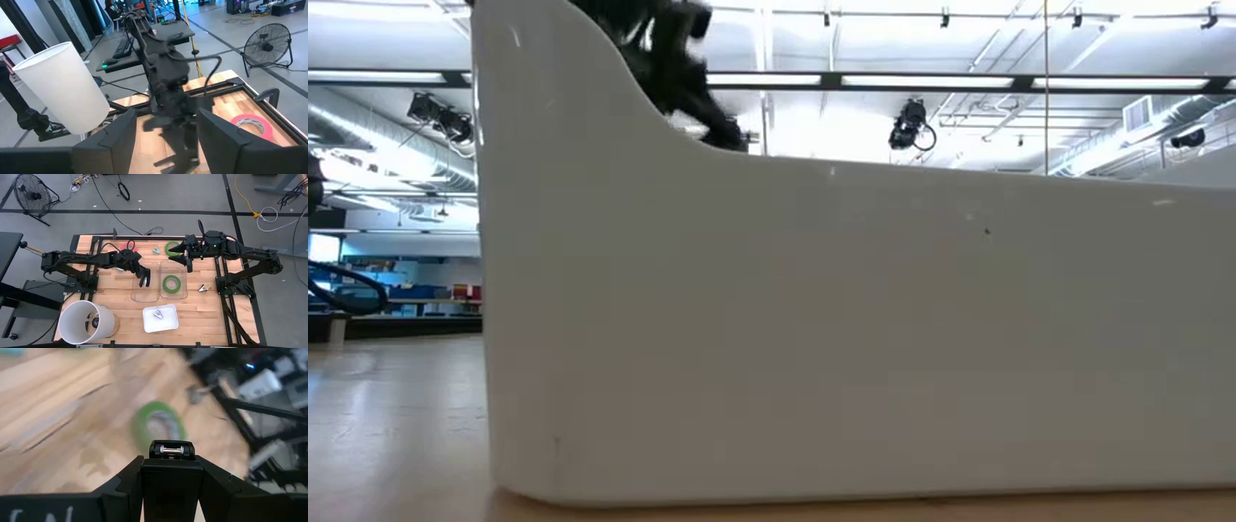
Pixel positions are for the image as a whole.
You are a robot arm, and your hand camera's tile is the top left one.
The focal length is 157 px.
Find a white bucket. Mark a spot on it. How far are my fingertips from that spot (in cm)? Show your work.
Where the fingertips would meet: pixel (167, 114), depth ≈ 10.9 cm
White bucket: pixel (60, 87), depth ≈ 40.2 cm
Ahead = object depth - fingertip depth = 40.2 - 10.9 = 29.3 cm
Right of the fingertips ≈ -24.9 cm
Down from the fingertips ≈ -2.0 cm
Distance = √(ahead² + right² + down²) = √(29.3² + (-24.9)² + (-2.0)²) = 38.5 cm
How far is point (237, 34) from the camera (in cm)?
330.0
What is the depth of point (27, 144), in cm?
217.6
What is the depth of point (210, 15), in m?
5.00
